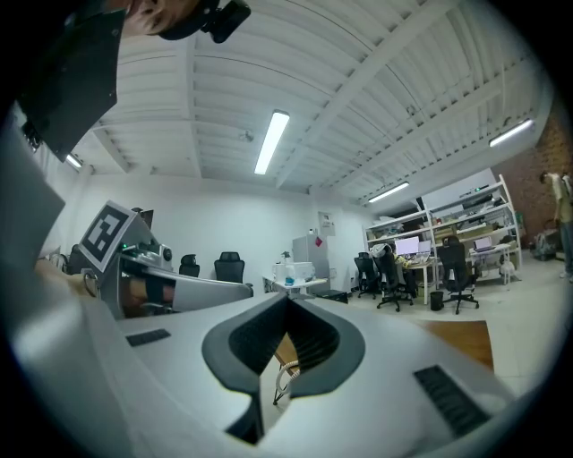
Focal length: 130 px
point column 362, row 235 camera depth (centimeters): 395
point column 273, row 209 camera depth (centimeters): 295
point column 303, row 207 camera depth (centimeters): 329
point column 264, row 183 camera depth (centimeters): 304
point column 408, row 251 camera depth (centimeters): 236
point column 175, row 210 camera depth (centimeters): 217
